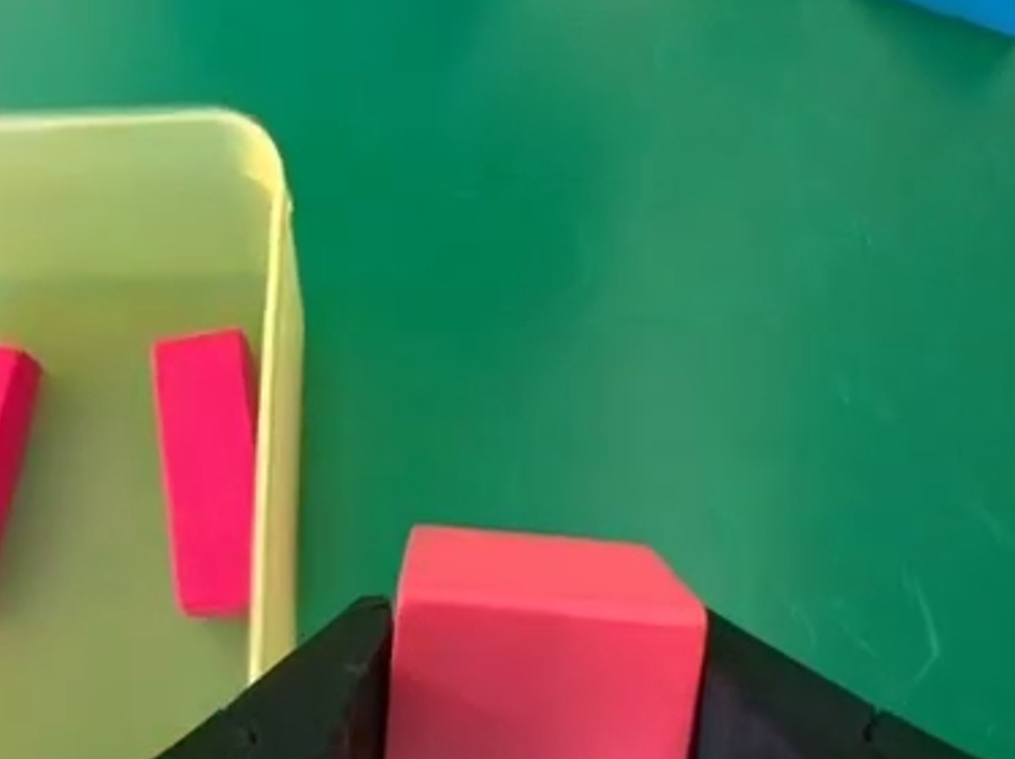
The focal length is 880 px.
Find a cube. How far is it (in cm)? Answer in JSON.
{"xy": [548, 624], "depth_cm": 8.4}
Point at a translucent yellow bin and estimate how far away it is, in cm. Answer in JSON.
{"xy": [74, 238], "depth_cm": 23.6}
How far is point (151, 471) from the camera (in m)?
0.247
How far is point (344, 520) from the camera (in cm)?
24.3
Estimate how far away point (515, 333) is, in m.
0.255
